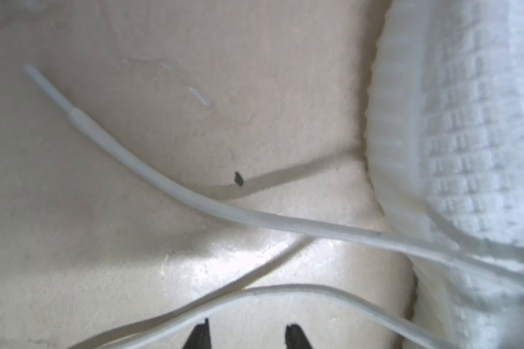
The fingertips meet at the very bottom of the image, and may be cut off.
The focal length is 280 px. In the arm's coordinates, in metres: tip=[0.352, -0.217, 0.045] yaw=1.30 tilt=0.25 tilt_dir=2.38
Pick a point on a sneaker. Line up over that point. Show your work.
Sneaker: at (506, 92)
Spot straight below the gripper: (236, 290)
Gap right in the image: about 0.068 m
Gap up in the image: about 0.075 m
Image right, in the arm's axes = (cos(yaw), sin(yaw)) = (cos(1.30), sin(1.30)) = (0.267, 0.964)
Image up, in the arm's axes = (-sin(yaw), cos(yaw)) = (-0.964, 0.267)
Move = gap right * image right + gap up * image up = 0.068 * (0.267, 0.964) + 0.075 * (-0.964, 0.267) = (-0.054, 0.086) m
Target = tip + move = (0.352, -0.217) + (-0.054, 0.086) = (0.298, -0.131) m
Length of the move = sqrt((-0.054)^2 + 0.086^2) = 0.102 m
Lined up before the move (within 0.02 m)? 0.102 >= 0.02, so no
